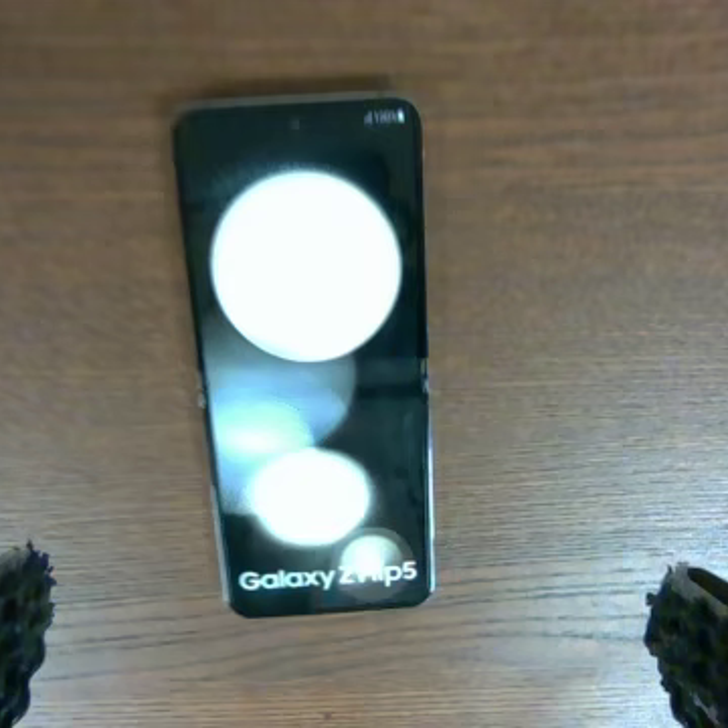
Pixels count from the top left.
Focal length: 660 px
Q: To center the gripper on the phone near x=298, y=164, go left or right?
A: left
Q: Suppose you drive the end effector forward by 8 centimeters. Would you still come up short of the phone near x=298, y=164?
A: yep
